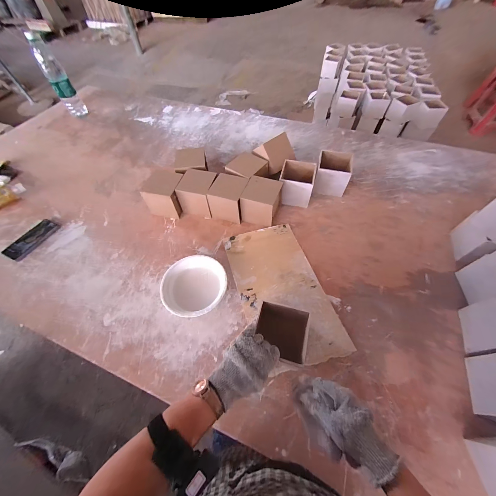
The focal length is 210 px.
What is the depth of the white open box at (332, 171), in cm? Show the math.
Edges: (337, 151), (329, 196)
True span ≈ 16.7 cm
Span in pixels = √((337 − 329)² + (196 − 151)²) = 46 px
Distance = focal length × true span ÷ span in pixels = 210 × 16.7 ÷ 46 = 76.2 cm
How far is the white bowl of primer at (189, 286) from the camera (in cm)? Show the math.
Edges: (159, 286), (227, 286)
True span ≈ 18.4 cm
Span in pixels = 227 − 159 = 68 px
Distance = focal length × true span ÷ span in pixels = 210 × 18.4 ÷ 68 = 56.8 cm
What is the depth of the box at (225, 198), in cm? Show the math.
Edges: (230, 174), (221, 220)
True span ≈ 15.9 cm
Span in pixels = √((230 − 221)² + (220 − 174)²) = 47 px
Distance = focal length × true span ÷ span in pixels = 210 × 15.9 ÷ 47 = 71.0 cm
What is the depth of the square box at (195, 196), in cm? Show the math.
Edges: (198, 169), (192, 215)
True span ≈ 16.0 cm
Span in pixels = √((198 − 192)² + (215 − 169)²) = 46 px
Distance = focal length × true span ÷ span in pixels = 210 × 16.0 ÷ 46 = 73.0 cm
